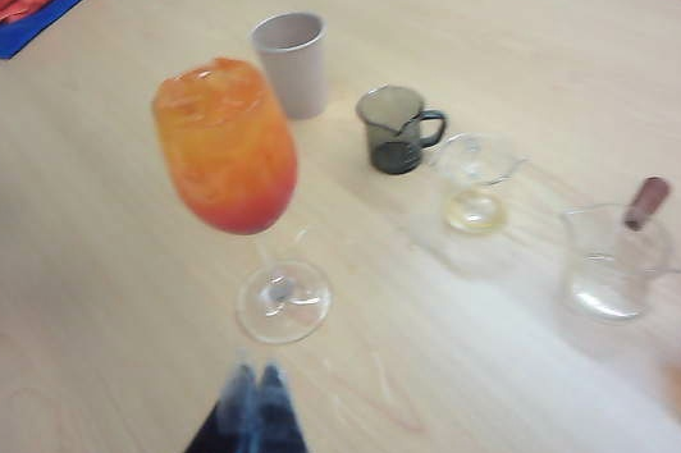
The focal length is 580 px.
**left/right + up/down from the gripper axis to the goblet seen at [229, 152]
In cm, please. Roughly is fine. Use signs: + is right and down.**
[-4, 8]

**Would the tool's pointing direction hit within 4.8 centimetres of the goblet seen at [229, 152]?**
No.

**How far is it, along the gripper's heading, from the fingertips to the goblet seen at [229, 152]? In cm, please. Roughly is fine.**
20

